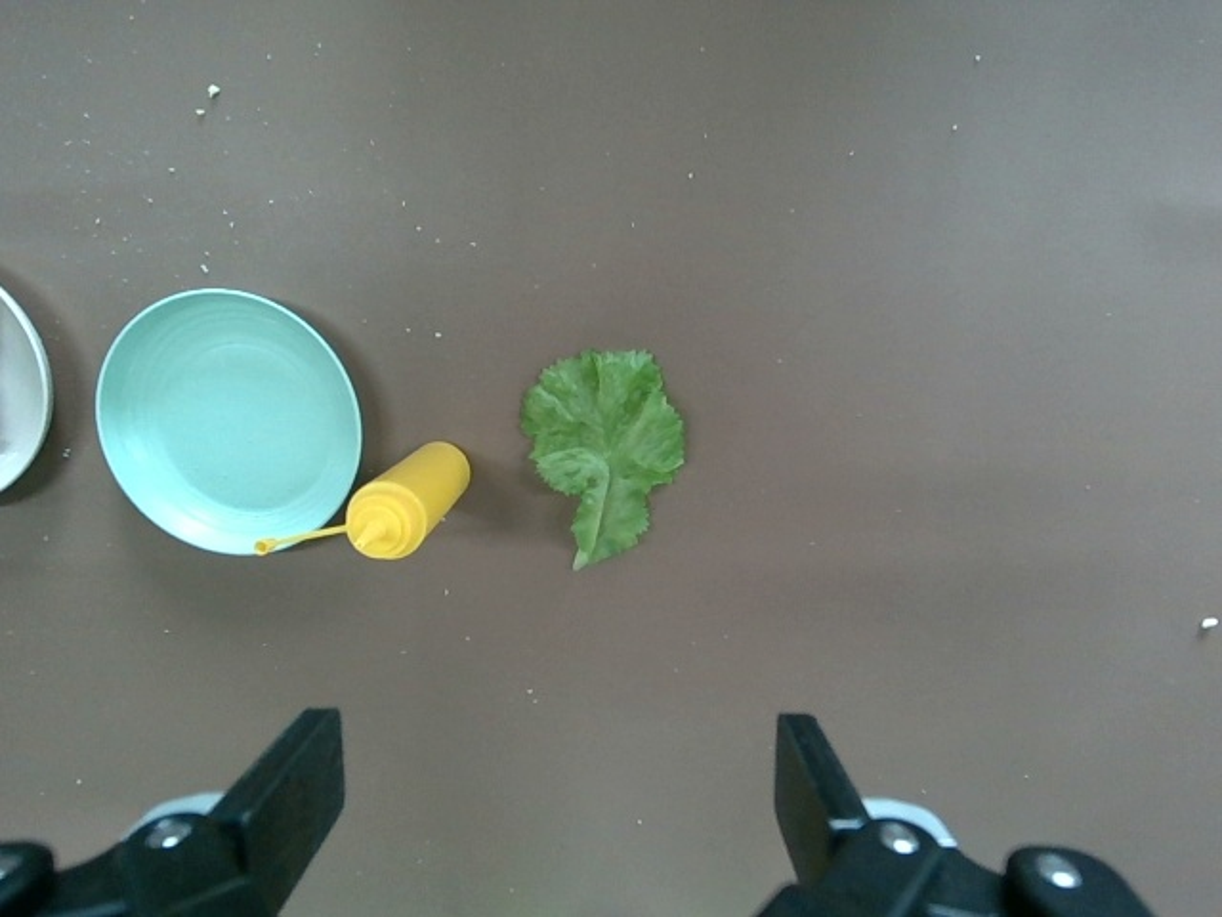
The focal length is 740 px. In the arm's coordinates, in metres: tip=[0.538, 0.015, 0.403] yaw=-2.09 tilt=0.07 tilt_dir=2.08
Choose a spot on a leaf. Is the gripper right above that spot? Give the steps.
Leaf: pixel (604, 428)
Spot straight below the gripper: (615, 449)
Error right in the image ≈ -0.007 m
Error up in the image ≈ 0.017 m
Image right, in the arm's axes = (cos(yaw), sin(yaw)) = (cos(-2.09), sin(-2.09)) = (-0.496, -0.868)
Image up, in the arm's axes = (-sin(yaw), cos(yaw)) = (0.868, -0.496)
Move = error right * image right + error up * image up = -0.007 * (-0.496, -0.868) + 0.017 * (0.868, -0.496) = (0.018, -0.002) m
Goal = tip + move = (0.538, 0.015) + (0.018, -0.002) = (0.556, 0.013) m
Distance to move = sqrt(0.018^2 + (-0.002)^2) = 0.018 m
Lined up (within 0.02 m)? 0.018 < 0.02, so yes
